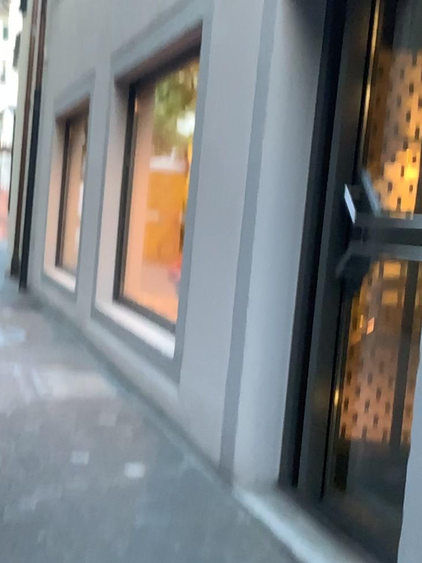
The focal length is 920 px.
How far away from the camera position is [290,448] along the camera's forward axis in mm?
3647

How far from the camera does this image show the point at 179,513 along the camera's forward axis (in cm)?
347

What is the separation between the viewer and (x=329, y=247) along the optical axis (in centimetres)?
354

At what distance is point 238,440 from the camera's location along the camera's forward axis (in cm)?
376

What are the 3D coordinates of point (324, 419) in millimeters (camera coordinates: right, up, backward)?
(459, -556, -3756)

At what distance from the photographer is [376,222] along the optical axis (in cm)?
350

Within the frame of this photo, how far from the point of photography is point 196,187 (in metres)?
4.36

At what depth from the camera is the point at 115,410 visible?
4964mm

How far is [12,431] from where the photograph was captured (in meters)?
4.38

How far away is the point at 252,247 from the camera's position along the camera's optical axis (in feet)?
12.5

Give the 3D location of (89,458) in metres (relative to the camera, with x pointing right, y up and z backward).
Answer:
(-0.54, -0.78, -4.07)

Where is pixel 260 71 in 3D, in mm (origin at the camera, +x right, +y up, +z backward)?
(204, 863, -3791)
